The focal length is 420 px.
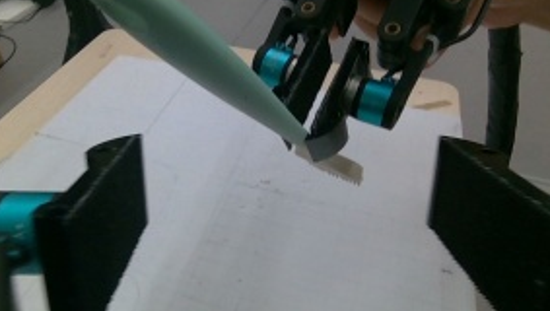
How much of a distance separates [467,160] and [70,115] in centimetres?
53.2

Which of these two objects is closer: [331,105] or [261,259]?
[331,105]

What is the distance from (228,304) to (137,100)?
31.4cm

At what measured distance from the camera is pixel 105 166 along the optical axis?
0.082m

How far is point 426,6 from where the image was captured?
0.157 m

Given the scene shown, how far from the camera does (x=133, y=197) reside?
93mm

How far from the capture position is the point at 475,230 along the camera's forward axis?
0.090 m

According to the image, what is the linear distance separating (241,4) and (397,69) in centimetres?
210.4

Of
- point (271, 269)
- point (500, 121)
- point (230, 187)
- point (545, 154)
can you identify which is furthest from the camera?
point (545, 154)

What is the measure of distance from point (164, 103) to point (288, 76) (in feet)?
1.397

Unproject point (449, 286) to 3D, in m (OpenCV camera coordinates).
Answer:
(0.153, 0.115, 0.383)

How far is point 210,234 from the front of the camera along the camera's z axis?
40.9 centimetres

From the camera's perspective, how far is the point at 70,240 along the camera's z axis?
6.7 centimetres

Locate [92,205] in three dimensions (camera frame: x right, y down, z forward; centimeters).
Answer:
(-3.3, 0.9, 7.4)

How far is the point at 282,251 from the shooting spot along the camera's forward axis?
40.0 cm

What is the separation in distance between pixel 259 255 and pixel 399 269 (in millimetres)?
127

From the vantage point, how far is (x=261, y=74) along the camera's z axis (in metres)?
0.157

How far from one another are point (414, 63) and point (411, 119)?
1.367ft

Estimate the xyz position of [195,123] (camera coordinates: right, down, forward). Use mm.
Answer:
(-101, -40, 524)

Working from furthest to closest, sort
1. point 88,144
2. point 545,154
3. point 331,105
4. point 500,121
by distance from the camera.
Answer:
point 545,154 → point 88,144 → point 500,121 → point 331,105

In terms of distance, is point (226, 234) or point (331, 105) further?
point (226, 234)

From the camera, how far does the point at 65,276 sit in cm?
6.9
